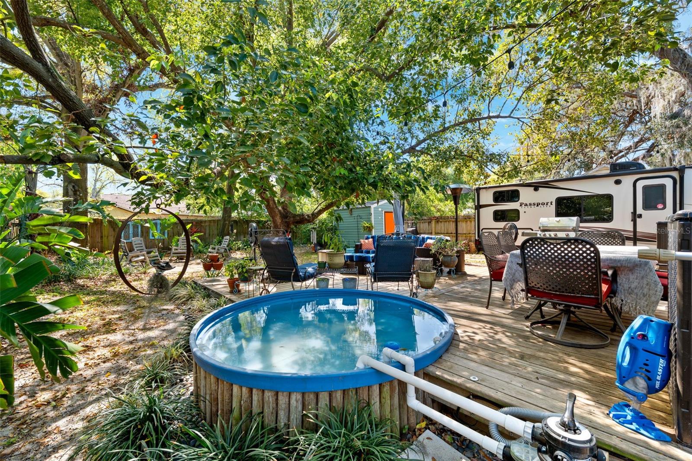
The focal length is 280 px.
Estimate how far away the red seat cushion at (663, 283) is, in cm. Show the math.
Edge pixels: (661, 270), (666, 300)
Real size ≈ 35.1 cm
Size in pixels = √((666 - 661)² + (300 - 270)²) = 30 px
Depth = focal length × real size / size in pixels = 280 × 35.1 / 30 = 327.6 cm
